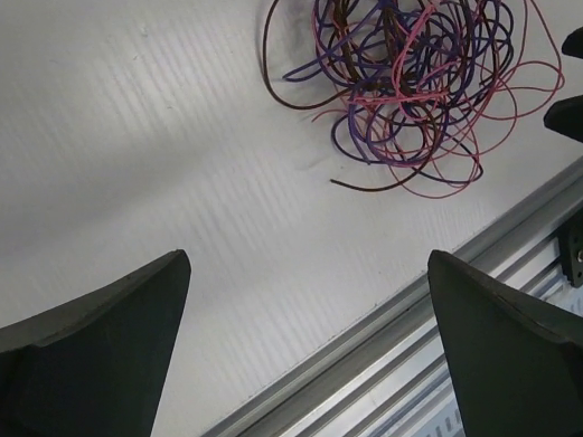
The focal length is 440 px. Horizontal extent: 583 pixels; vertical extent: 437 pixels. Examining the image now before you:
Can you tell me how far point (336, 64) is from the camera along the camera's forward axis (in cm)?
24.0

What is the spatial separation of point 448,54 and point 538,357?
0.733ft

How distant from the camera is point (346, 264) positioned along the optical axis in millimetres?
285

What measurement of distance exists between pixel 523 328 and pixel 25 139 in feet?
0.655

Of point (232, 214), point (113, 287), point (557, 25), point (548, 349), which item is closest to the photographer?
point (548, 349)

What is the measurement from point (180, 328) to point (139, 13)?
0.160 metres

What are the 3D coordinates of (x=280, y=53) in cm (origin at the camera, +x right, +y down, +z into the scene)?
(-0.7, -8.7, 23.1)

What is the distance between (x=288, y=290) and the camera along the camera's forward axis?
269 mm

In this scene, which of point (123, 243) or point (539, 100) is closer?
point (123, 243)

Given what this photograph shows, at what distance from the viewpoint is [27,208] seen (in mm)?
197

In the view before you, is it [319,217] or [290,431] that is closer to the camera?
[319,217]

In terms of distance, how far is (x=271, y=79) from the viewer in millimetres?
233

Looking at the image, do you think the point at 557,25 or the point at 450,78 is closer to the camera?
the point at 450,78

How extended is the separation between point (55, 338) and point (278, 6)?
199mm

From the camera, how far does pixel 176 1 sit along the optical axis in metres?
0.203

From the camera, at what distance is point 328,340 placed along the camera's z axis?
29.5cm

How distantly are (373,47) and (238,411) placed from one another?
23.7 centimetres

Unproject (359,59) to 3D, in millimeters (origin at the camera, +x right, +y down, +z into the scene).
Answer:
(36, -88, 242)

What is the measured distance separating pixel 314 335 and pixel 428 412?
0.494 ft

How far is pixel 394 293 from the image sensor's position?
31.2 cm

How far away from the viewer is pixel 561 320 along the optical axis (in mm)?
85

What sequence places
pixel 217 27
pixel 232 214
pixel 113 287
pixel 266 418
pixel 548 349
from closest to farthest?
pixel 548 349, pixel 113 287, pixel 217 27, pixel 232 214, pixel 266 418

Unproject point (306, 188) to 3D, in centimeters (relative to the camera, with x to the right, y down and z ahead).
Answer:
(0.6, -1.7, 25.7)
